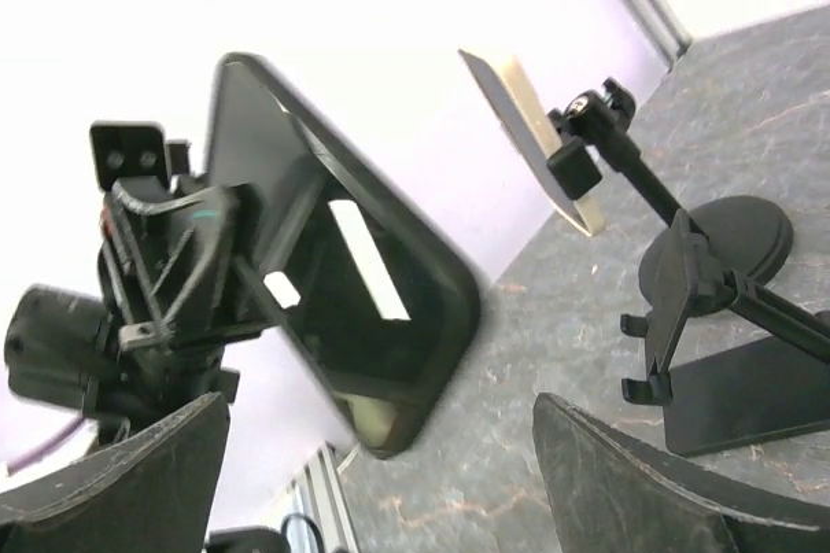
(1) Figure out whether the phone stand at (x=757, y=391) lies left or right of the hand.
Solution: Right, as far as I can tell.
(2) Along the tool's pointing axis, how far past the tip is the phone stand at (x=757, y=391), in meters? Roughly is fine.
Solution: 0.10 m.
